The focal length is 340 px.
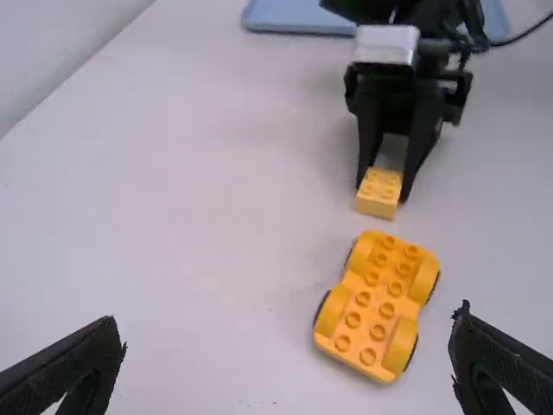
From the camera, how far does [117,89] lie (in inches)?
16.79

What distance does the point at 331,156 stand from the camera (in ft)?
1.088

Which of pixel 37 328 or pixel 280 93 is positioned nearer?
pixel 37 328

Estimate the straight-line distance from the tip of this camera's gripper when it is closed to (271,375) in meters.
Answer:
0.136

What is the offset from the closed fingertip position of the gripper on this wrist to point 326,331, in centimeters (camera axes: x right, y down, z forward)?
(2.5, 3.8, 10.8)

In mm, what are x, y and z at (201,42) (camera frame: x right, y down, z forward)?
(-121, -247, 493)

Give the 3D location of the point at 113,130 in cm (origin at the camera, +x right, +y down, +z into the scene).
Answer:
(-19.0, -8.9, 37.3)

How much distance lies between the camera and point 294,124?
36.4cm

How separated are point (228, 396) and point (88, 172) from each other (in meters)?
0.256

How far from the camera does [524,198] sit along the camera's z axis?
0.949ft

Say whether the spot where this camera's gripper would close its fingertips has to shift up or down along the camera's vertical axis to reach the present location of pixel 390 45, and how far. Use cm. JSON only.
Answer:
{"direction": "up", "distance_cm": 14.1}

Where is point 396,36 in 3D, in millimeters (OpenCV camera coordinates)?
(72, -112, 215)

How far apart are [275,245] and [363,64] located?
0.495 ft

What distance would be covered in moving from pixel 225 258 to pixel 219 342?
6.5 cm

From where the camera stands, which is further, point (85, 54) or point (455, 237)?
point (85, 54)

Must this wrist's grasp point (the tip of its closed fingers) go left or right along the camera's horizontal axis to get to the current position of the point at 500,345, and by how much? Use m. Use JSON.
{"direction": "right", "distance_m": 0.047}

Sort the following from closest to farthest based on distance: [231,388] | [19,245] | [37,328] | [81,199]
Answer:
1. [231,388]
2. [37,328]
3. [19,245]
4. [81,199]

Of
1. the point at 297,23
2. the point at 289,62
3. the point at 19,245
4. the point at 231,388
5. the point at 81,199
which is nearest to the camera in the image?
the point at 231,388

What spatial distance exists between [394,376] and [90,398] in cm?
16.1

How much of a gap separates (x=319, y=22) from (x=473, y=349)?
0.520 m

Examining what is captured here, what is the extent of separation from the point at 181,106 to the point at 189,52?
0.433 ft

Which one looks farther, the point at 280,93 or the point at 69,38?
the point at 69,38

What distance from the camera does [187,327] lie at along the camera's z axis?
233mm

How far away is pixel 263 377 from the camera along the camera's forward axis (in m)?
0.211

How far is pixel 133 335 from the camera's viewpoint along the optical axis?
0.231m

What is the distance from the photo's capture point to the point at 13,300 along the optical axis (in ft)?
0.825

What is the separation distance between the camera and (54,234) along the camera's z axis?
28.8 centimetres
